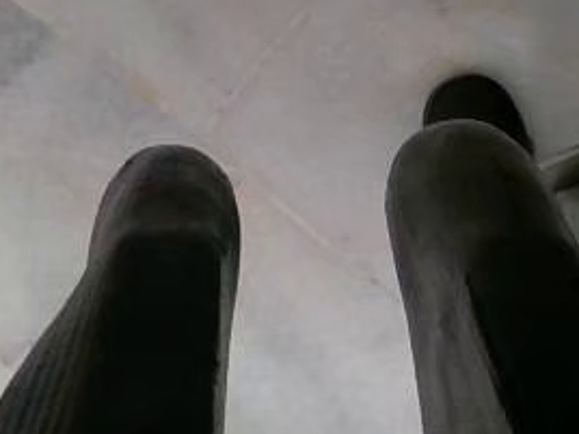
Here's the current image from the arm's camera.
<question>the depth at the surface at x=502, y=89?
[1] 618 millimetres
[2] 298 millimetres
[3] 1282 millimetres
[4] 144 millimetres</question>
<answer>1</answer>
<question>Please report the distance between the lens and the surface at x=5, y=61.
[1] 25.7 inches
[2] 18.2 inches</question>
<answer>1</answer>
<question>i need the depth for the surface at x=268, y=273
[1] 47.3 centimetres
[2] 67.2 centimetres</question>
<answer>2</answer>
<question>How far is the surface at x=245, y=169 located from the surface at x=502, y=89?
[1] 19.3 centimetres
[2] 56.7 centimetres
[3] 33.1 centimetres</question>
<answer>1</answer>
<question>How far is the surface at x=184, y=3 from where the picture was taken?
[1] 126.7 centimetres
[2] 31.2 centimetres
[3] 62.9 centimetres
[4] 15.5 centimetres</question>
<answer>3</answer>
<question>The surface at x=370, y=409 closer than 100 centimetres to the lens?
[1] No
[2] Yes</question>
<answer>2</answer>
